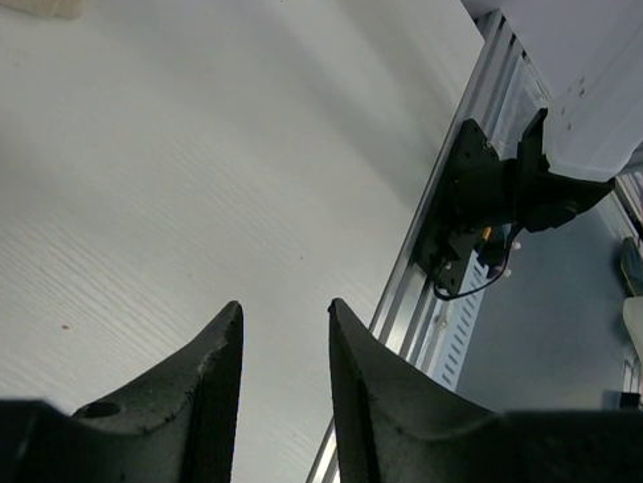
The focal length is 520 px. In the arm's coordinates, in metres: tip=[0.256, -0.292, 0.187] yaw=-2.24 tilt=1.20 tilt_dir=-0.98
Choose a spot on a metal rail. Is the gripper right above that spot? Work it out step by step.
Metal rail: pixel (425, 305)
Going straight down, the gripper lands at: (84, 328)
Error right in the image ≈ 0.317 m
Error up in the image ≈ 0.029 m
Image right, in the arm's axes = (cos(yaw), sin(yaw)) = (cos(-2.24), sin(-2.24)) = (-0.620, -0.784)
Image up, in the arm's axes = (-sin(yaw), cos(yaw)) = (0.784, -0.620)
Move = error right * image right + error up * image up = 0.317 * (-0.620, -0.784) + 0.029 * (0.784, -0.620) = (-0.174, -0.267) m
Goal = tip + move = (0.256, -0.292) + (-0.174, -0.267) = (0.082, -0.559) m
Length of the move = sqrt((-0.174)^2 + (-0.267)^2) = 0.319 m
Lined up (within 0.02 m)? 0.319 >= 0.02, so no
